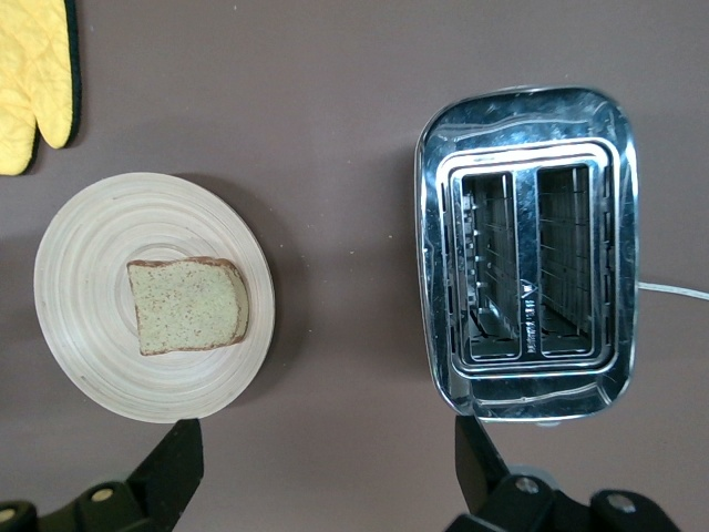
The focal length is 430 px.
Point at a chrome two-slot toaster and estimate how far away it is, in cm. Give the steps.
Pixel: (526, 256)
Opposite edges: (541, 89), (578, 417)
Span in pixels = √((578 - 541)² + (417 - 89)²) = 330 px
Real span ≈ 24.4 cm
Distance = focal length × real span / span in pixels = 430 × 24.4 / 330 = 31.8 cm
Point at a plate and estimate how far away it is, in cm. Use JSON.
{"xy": [111, 222], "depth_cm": 51.0}
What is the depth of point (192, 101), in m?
0.504
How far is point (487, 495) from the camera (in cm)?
11.2
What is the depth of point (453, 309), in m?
0.324
